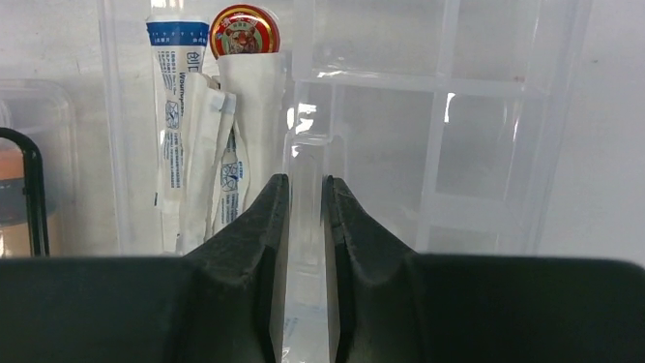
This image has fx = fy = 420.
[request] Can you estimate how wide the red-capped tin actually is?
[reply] Maybe 1.8 centimeters.
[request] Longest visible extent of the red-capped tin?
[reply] I'd say 2.6 centimeters.
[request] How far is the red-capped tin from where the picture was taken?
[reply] It's roughly 15.7 centimeters from the lens.
